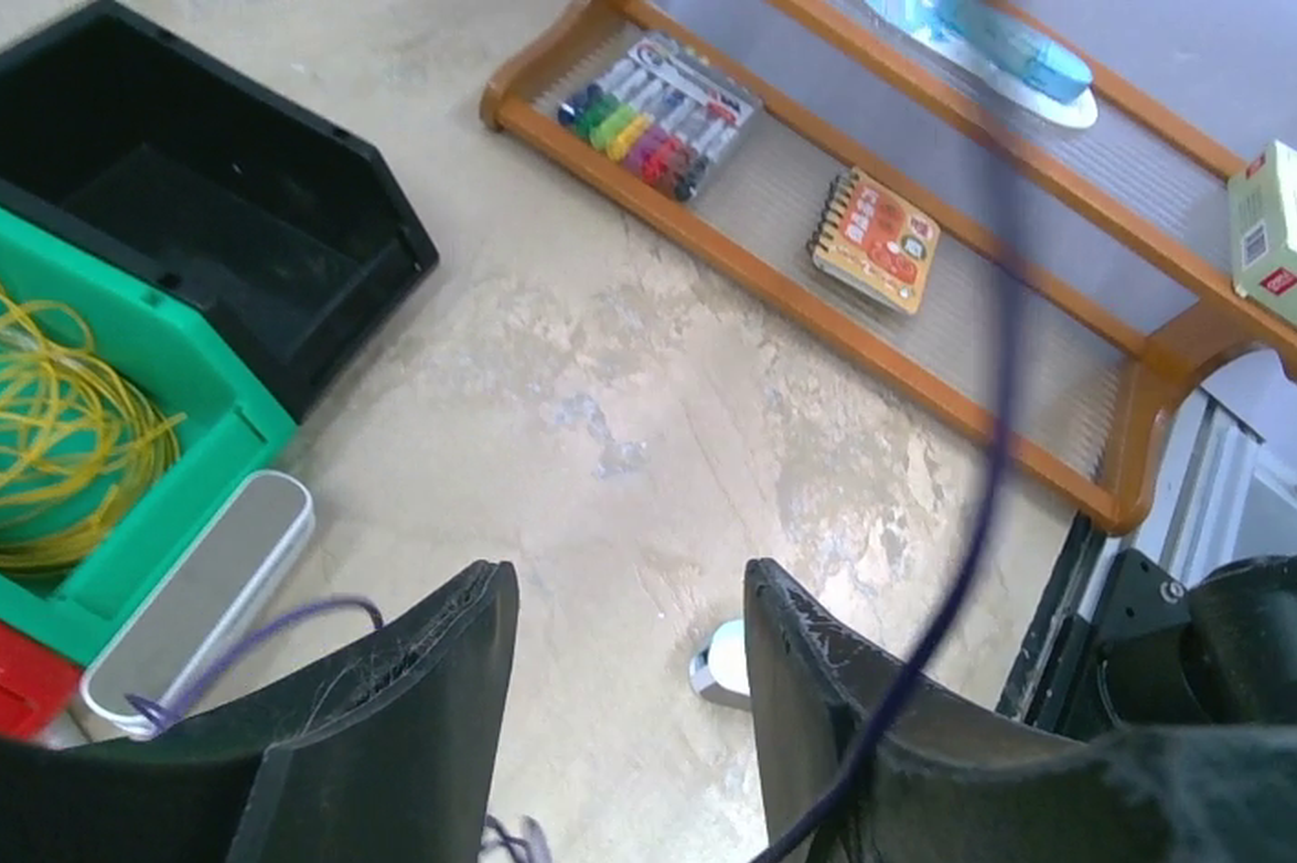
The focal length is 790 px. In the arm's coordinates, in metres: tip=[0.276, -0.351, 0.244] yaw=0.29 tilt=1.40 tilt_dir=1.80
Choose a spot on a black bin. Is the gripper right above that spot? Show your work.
Black bin: pixel (99, 128)
Going straight down, the gripper lands at: (482, 777)
Gap right in the picture ~ -0.227 m
Gap up in the picture ~ 0.278 m
Picture right, in the arm's axes = (cos(yaw), sin(yaw)) = (cos(0.29), sin(0.29)) = (0.958, 0.286)
Picture up, in the arm's axes = (-sin(yaw), cos(yaw)) = (-0.286, 0.958)
Move = gap right * picture right + gap up * picture up = -0.227 * (0.958, 0.286) + 0.278 * (-0.286, 0.958) = (-0.297, 0.201) m
Goal = tip + move = (0.276, -0.351) + (-0.297, 0.201) = (-0.021, -0.150) m
Length of the move = sqrt((-0.297)**2 + 0.201**2) = 0.359 m
Lined up (within 0.02 m)? 0.359 >= 0.02, so no
